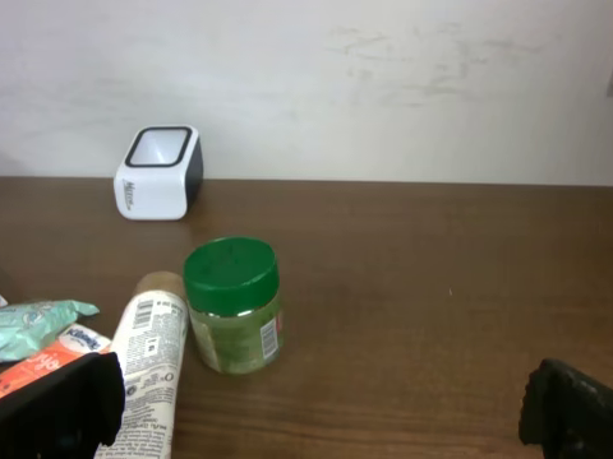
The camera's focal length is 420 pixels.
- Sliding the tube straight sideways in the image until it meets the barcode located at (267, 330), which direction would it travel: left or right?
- Right.
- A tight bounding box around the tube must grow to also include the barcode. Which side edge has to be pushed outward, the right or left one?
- Right.
